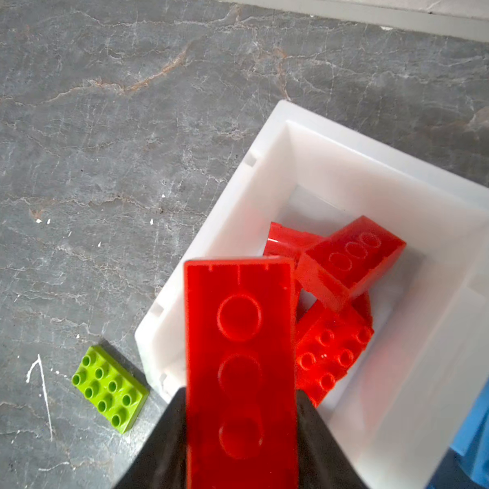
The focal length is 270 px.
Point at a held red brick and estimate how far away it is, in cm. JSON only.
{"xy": [238, 360], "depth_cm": 7.2}
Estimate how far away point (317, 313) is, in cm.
15.8
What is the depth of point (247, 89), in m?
0.247
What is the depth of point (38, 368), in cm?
25.2
